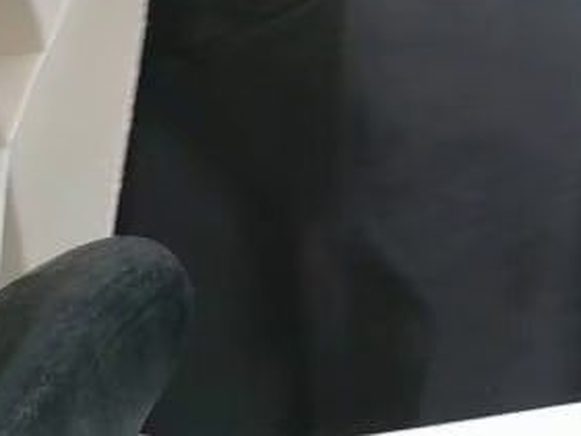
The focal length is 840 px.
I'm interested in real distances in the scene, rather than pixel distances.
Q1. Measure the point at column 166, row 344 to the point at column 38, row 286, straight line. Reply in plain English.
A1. That's roughly 0.8 in.

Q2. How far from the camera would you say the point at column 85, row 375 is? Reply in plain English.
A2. Close to 2.9 in.

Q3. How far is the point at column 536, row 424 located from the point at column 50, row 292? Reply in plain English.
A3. About 2.5 in, straight-line.

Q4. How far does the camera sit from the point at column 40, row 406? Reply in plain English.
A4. 2.6 in or so.

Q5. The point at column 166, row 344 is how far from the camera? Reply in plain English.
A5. The depth is 3.8 in.

